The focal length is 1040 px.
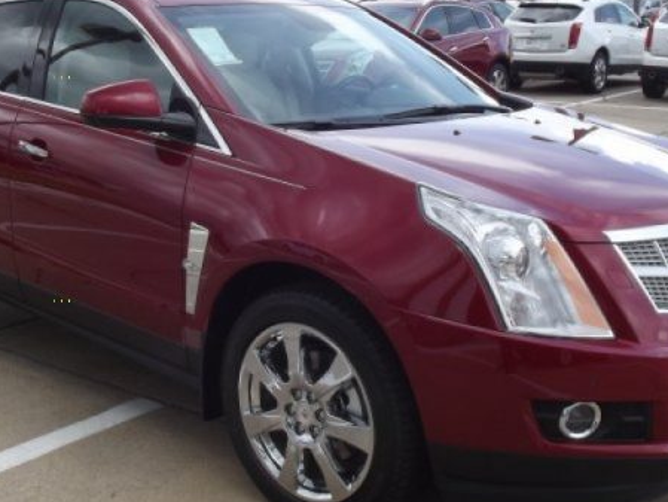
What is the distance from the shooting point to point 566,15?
18.1 m

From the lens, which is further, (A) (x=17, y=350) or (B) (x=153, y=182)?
(A) (x=17, y=350)

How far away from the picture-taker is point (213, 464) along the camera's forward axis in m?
3.81

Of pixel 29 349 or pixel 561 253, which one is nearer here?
pixel 561 253

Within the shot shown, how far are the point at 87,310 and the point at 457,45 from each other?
12.2 meters

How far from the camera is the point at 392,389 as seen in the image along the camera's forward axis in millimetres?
2981

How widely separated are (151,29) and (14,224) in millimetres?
1051

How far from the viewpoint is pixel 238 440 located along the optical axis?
11.4 ft

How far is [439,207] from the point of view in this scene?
299 cm

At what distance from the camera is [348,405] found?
3.13m

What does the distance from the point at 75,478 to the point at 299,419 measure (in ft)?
3.15

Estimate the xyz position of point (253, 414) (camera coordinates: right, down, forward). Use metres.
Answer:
(-0.26, 0.53, 3.39)

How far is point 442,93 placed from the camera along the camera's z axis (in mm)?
4341

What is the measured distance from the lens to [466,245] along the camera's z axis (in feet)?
9.53

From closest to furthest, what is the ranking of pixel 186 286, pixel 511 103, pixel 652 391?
pixel 652 391 → pixel 186 286 → pixel 511 103

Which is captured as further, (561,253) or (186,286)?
(186,286)

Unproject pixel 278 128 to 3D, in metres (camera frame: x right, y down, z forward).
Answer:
(-0.19, -0.41, 3.49)

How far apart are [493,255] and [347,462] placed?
81cm

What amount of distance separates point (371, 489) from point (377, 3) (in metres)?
13.1

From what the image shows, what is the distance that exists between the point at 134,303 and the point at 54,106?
3.11 ft

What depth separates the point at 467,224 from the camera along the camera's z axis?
294cm

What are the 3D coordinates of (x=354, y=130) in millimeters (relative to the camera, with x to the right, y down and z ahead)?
(73, -423, 3621)

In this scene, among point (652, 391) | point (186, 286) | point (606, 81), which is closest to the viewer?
point (652, 391)
